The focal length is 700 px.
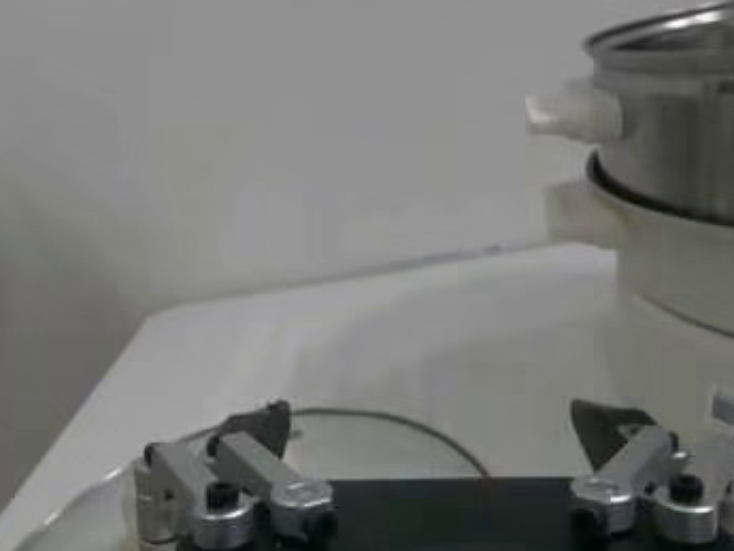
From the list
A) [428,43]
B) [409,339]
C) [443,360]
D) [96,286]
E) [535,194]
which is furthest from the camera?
[96,286]

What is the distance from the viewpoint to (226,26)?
642 millimetres

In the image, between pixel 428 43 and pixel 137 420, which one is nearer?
pixel 137 420

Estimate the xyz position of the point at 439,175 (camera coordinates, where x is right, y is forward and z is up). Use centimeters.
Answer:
(7.2, 68.5, 9.9)

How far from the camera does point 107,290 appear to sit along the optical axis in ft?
2.452

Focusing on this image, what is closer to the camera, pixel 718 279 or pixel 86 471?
pixel 718 279

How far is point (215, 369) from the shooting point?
1.926 ft

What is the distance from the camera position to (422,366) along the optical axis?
0.529 meters

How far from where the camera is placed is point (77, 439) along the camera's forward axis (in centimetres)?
52.4

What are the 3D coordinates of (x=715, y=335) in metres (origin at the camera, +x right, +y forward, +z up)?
(0.162, 0.317, -0.027)

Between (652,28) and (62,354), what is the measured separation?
26.17 inches

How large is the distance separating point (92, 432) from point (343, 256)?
0.970 ft

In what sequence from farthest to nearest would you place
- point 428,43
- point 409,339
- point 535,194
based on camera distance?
point 535,194
point 428,43
point 409,339

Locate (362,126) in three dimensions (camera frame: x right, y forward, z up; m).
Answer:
(-0.003, 0.671, 0.144)

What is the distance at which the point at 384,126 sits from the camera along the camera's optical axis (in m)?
0.670

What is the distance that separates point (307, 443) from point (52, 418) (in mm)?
477

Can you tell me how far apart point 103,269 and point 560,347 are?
47.7 centimetres

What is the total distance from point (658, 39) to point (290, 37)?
342 millimetres

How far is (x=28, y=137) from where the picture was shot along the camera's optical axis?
69.0 centimetres

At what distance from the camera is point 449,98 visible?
2.155ft

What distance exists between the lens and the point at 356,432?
456mm

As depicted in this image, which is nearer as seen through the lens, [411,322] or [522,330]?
[522,330]

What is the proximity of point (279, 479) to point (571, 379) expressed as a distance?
0.346 metres
